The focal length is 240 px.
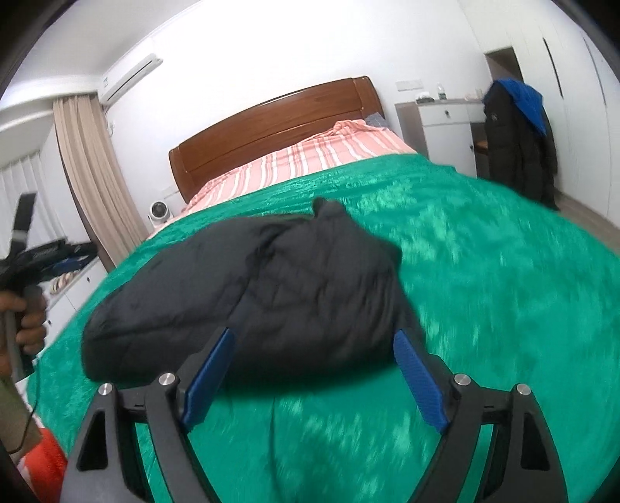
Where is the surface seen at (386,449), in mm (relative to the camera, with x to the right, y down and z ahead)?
(52, 131, 124)

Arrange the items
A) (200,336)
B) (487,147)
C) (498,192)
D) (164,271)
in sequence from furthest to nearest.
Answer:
(487,147), (498,192), (164,271), (200,336)

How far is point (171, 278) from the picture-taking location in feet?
0.761

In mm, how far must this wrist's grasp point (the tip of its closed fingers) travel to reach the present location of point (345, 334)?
60

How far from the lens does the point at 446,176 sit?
520mm

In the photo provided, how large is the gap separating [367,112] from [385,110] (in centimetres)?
23.7

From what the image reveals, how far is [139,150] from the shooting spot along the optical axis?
1853 millimetres

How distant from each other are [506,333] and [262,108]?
6.997ft

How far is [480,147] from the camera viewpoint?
132.4cm

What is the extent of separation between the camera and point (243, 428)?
16.3 cm

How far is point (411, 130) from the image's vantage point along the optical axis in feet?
5.182

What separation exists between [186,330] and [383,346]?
0.177 metres

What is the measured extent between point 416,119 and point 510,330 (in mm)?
1800

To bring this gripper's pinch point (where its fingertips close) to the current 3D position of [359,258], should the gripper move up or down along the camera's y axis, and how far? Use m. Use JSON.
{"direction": "up", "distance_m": 0.044}

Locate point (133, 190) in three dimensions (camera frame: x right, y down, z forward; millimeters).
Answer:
(-2129, -898, 2099)

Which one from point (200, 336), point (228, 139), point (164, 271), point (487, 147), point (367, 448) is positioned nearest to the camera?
point (367, 448)

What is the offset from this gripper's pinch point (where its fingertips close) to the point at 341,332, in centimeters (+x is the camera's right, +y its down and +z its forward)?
(2.1, 1.7, 5.3)

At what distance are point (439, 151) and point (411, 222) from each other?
4.923ft

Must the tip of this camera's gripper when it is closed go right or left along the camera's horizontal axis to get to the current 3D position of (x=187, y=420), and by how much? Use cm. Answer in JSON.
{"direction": "left", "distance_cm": 4.1}

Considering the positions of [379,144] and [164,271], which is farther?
[379,144]

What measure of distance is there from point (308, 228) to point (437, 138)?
1708mm

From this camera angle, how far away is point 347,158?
1.321 m

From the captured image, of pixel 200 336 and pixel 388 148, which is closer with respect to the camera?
pixel 200 336

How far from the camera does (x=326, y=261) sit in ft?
0.718

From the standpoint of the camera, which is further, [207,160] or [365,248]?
[207,160]

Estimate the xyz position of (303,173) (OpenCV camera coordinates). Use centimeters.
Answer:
(-5.9, -55.6, 134.7)

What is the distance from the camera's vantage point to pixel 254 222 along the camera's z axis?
0.264 m
